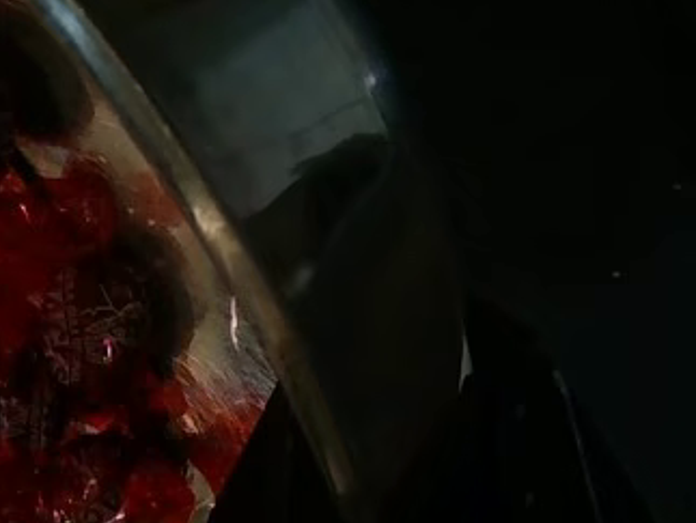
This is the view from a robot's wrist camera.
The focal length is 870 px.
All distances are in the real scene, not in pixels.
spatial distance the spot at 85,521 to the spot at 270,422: 0.117 m
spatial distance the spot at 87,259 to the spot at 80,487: 0.050 m
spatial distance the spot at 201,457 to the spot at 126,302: 0.037 m
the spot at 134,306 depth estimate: 0.157 m
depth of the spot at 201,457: 0.171 m
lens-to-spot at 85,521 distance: 0.175 m
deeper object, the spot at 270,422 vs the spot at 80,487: The spot at 80,487
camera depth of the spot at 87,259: 0.152 m
